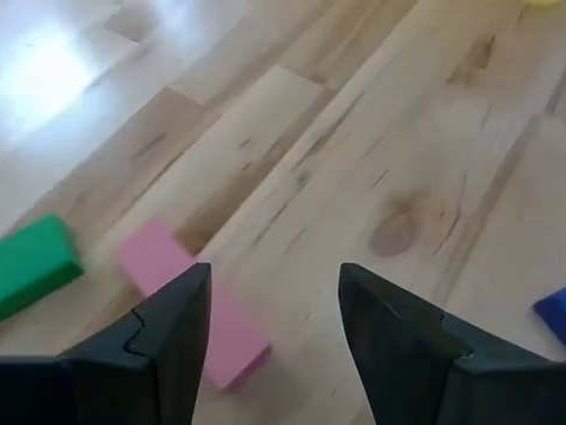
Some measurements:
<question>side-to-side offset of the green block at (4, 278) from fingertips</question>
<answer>11.3 centimetres to the left</answer>
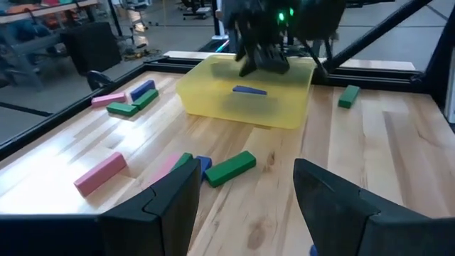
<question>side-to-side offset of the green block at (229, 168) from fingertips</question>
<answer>1.1 centimetres to the left</answer>
